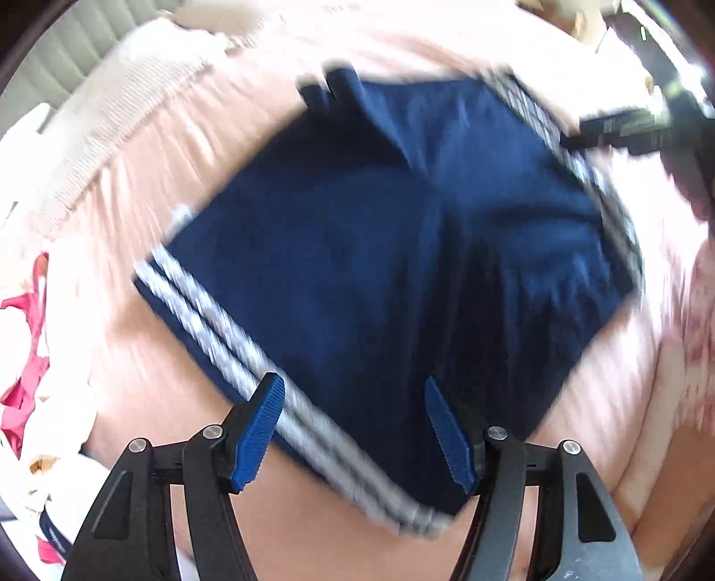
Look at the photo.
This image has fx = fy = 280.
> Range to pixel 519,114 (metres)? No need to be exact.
0.20
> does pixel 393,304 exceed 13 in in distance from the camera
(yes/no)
No.
